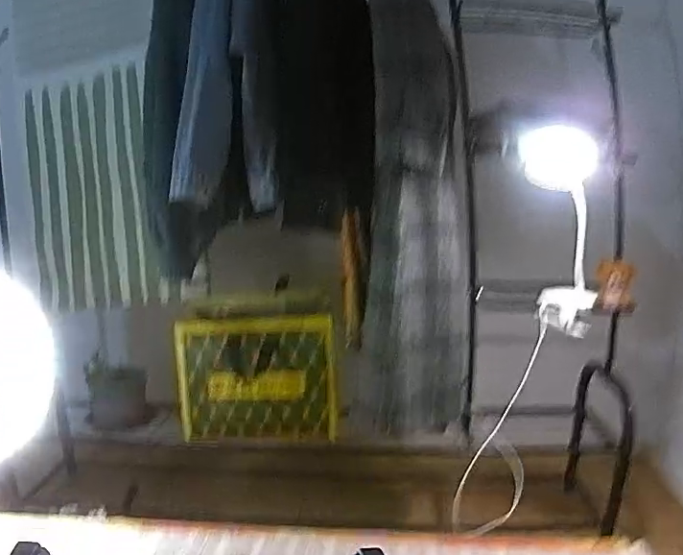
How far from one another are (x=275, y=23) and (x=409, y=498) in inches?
45.81

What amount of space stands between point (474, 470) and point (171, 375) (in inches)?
35.32

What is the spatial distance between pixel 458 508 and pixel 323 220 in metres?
0.857

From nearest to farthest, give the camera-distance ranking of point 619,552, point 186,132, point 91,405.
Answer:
point 619,552 < point 186,132 < point 91,405

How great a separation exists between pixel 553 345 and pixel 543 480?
0.379 m

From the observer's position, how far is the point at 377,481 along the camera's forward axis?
61.17 inches

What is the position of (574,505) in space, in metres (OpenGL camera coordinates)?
(0.656, -0.561, -1.424)

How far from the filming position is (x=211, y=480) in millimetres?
1535

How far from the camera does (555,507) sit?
4.650ft

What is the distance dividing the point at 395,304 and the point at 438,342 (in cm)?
14.1

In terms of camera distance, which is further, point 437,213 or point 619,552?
point 437,213

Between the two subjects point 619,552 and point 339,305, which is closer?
point 619,552

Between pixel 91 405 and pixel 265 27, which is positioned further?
pixel 91 405

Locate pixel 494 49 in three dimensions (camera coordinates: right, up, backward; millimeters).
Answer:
(434, 613, -1474)

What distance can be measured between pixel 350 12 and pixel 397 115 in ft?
0.729

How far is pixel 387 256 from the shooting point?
1.059m

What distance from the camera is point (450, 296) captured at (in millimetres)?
1140

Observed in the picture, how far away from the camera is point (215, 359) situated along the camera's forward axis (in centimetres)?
122.9

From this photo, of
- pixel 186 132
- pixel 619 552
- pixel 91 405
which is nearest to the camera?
pixel 619 552

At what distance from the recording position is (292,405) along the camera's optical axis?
1.247 m

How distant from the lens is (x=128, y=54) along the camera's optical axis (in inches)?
46.45

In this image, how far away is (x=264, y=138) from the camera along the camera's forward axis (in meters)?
0.996

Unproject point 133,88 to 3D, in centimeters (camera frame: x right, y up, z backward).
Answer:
(-42.6, 42.8, -119.7)
